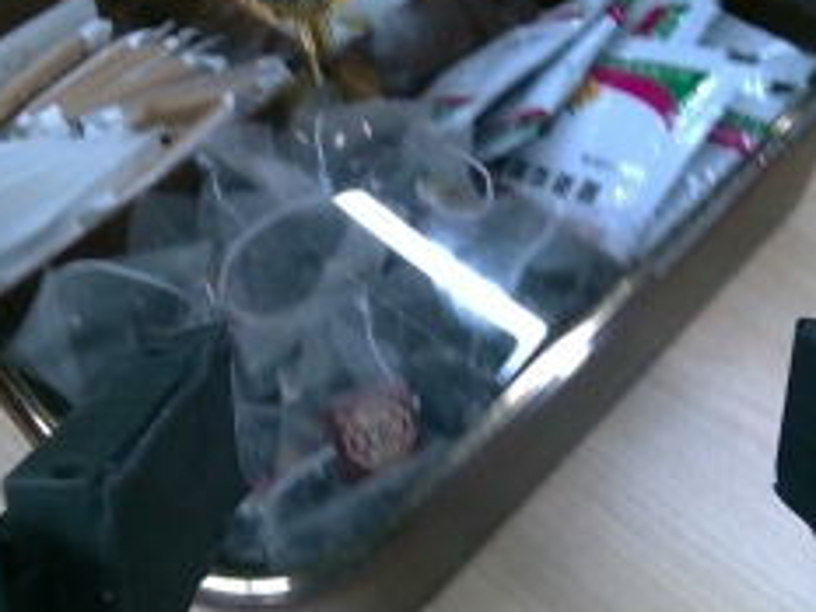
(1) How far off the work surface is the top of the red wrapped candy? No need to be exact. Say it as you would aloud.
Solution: six centimetres
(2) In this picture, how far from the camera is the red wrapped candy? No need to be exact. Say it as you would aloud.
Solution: seventeen centimetres
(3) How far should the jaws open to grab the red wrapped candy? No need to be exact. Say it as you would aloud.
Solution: two centimetres
